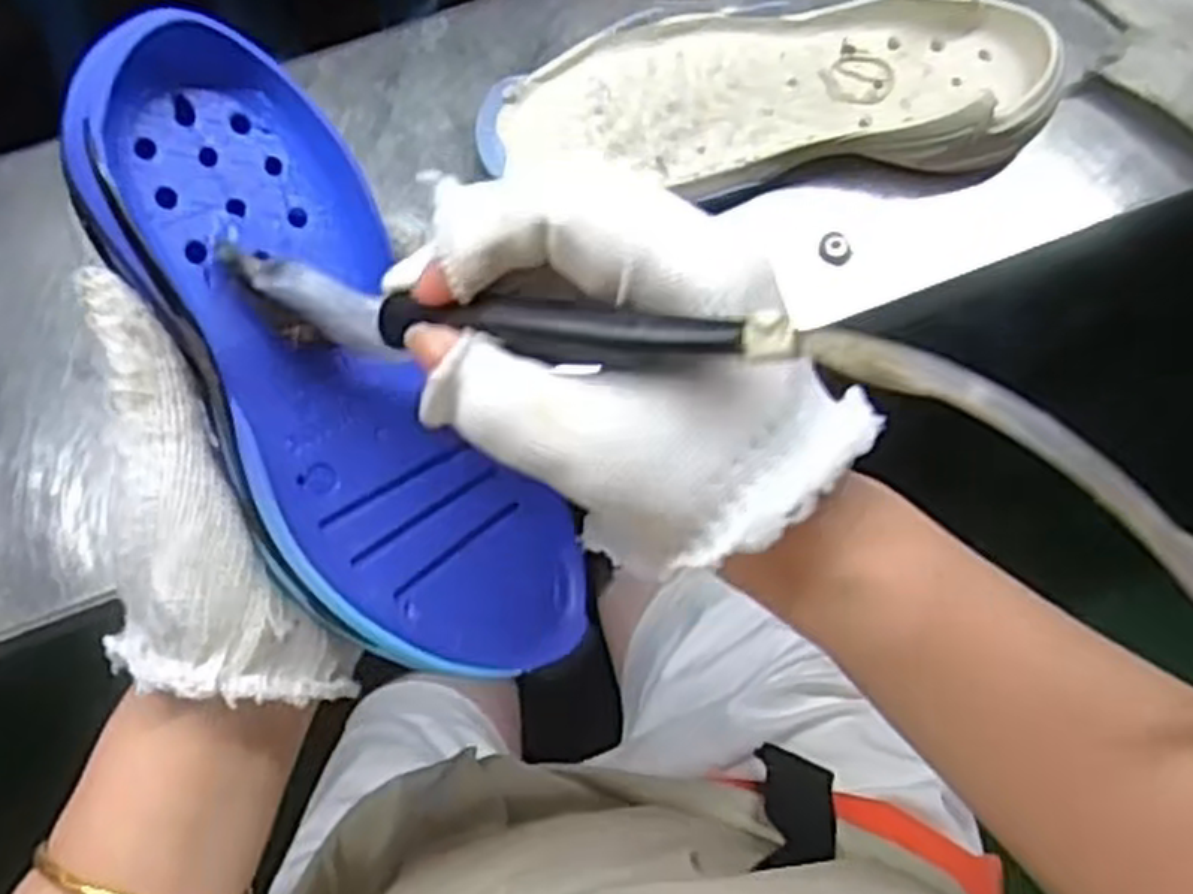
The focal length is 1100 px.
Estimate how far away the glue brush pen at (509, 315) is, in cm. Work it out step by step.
Edge pixels: (229, 268), (799, 348)
True size across the view ≈ 14.7 cm
Size in pixels = sqrt((799 - 229)^2 + (348 - 268)^2) = 576 px
Distance = focal length * true size / size in pixels = 1100 * 14.7 / 576 = 28.1 cm
